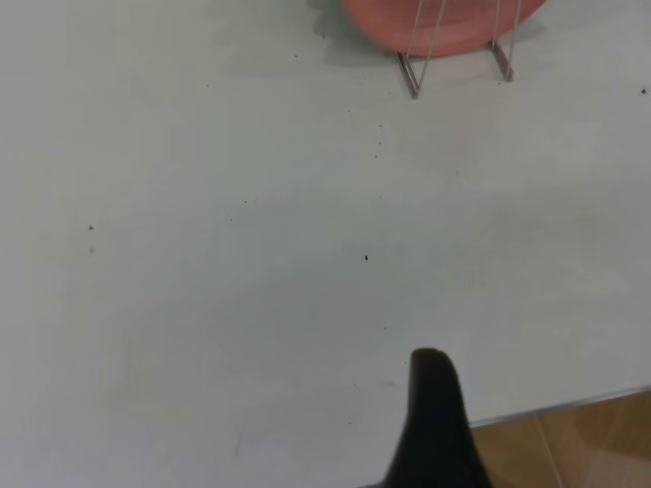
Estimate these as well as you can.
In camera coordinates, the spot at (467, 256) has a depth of 43 centimeters.
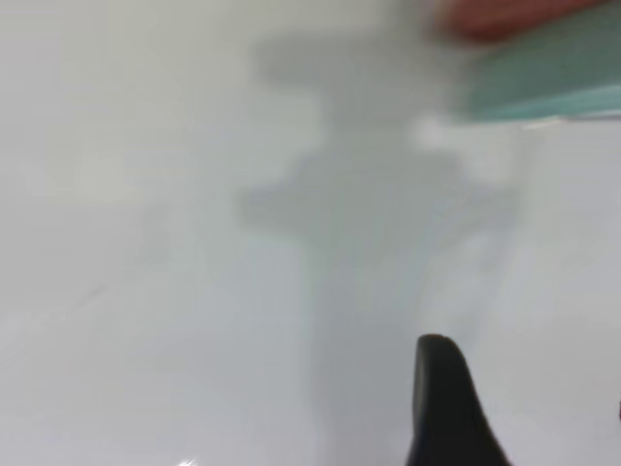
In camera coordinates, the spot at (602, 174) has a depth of 30 centimeters.
